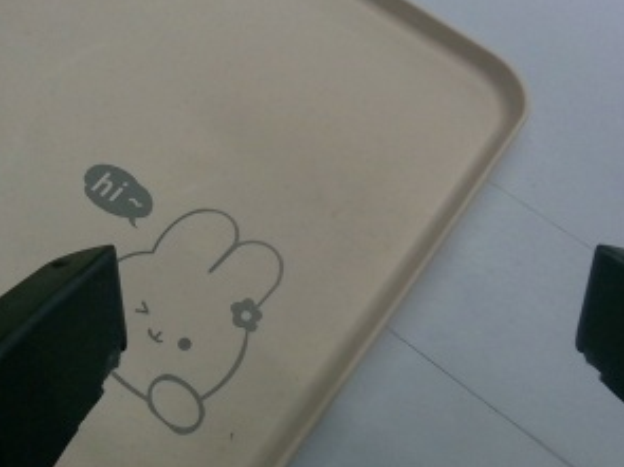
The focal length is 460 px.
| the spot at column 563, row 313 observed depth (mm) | 193 |
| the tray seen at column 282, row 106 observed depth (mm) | 214 |
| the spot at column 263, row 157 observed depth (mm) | 201 |
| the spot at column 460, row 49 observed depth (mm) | 244 |
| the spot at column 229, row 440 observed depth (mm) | 151 |
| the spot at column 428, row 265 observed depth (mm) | 192 |
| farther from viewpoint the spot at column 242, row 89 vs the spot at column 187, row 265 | spot at column 242, row 89 |
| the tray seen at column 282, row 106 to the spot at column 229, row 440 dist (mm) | 143 |
